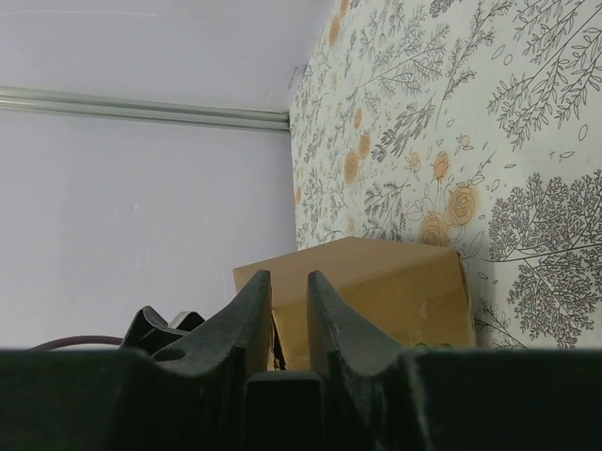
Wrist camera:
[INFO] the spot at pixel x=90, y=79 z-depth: 70.2cm
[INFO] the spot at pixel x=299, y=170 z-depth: 68.4cm
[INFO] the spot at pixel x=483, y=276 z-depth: 25.7cm
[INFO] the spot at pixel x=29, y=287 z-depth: 64.7cm
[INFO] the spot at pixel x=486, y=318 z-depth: 25.3cm
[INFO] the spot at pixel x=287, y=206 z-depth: 81.5cm
